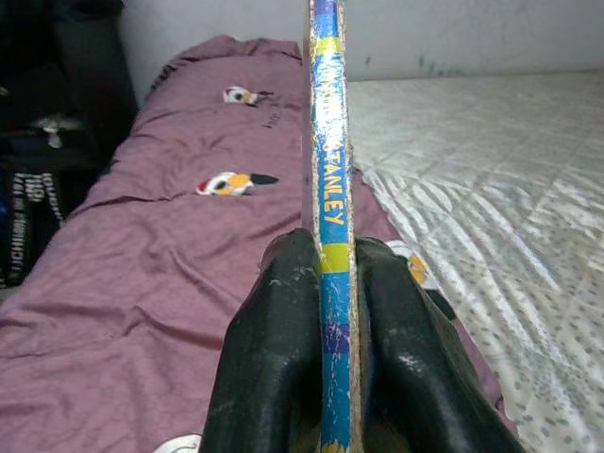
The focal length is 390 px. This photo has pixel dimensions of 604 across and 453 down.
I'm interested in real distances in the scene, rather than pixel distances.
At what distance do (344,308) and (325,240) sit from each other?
14mm

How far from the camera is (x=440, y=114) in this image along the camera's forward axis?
99.3 cm

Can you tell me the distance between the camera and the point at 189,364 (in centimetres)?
35.4

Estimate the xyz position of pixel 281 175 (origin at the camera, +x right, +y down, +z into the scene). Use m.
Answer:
(-0.043, -0.091, 0.681)

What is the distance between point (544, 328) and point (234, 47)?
1123 millimetres

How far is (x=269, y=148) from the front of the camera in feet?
2.54

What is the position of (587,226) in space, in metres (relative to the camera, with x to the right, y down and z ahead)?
(0.417, -0.001, 0.566)

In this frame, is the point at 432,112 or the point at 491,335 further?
the point at 432,112

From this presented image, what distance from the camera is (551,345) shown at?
15.31 inches

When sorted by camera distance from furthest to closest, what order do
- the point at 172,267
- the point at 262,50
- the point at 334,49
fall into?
the point at 262,50 > the point at 172,267 > the point at 334,49

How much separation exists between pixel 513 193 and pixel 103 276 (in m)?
0.64

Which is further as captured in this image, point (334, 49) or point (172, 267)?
point (172, 267)

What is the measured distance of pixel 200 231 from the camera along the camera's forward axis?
0.53 meters

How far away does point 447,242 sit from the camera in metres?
0.54

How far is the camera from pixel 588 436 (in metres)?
0.31

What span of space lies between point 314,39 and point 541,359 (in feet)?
1.32

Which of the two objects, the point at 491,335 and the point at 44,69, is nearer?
the point at 491,335

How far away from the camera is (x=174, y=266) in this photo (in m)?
0.47

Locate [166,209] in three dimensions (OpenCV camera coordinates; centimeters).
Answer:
(-21.8, -2.7, 59.9)

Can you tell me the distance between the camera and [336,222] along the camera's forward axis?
0.252 ft

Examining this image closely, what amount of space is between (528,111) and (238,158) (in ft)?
2.55

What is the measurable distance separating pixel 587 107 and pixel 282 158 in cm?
87.7

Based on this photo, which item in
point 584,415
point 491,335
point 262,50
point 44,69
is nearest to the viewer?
point 584,415
